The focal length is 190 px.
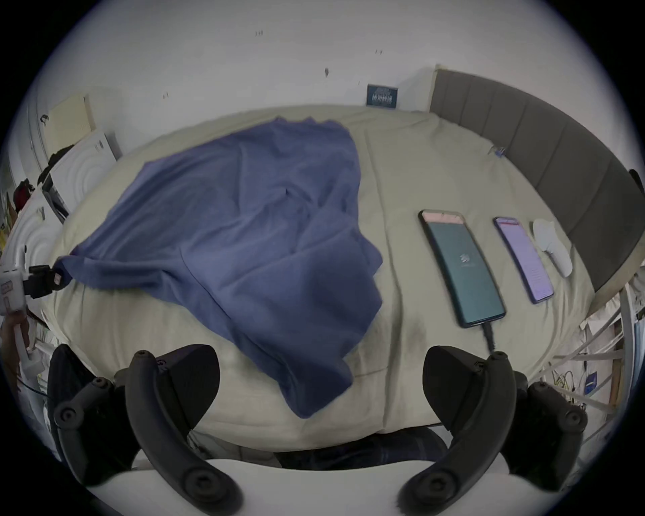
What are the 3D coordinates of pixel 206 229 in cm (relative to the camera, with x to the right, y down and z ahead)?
(-13.9, -3.4, 20.0)

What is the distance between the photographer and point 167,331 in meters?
0.15

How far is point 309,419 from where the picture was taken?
11.4 centimetres

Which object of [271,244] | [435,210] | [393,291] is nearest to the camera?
[393,291]

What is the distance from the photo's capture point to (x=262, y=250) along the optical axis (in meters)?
0.19

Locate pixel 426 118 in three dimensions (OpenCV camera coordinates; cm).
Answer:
(42.6, -57.7, 57.1)

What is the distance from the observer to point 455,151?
374 millimetres

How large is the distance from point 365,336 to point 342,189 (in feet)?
0.61

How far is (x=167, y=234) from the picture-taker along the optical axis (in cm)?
20.1

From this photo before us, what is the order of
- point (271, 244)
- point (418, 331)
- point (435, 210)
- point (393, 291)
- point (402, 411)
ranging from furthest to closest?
1. point (435, 210)
2. point (271, 244)
3. point (393, 291)
4. point (418, 331)
5. point (402, 411)

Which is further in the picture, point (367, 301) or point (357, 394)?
point (367, 301)

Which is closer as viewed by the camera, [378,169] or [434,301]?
[434,301]

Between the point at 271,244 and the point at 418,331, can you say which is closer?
the point at 418,331

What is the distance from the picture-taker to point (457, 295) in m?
0.16

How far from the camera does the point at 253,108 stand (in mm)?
793

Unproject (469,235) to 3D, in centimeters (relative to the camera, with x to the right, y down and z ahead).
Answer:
(20.1, -3.1, 21.1)

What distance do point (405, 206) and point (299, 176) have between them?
0.16m

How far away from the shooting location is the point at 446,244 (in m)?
0.20

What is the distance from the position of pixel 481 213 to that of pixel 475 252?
0.11 meters

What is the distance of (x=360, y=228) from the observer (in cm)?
22.0

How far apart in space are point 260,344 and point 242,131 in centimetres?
43.8

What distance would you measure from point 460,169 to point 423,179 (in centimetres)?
14.1

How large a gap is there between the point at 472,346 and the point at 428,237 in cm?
13.7
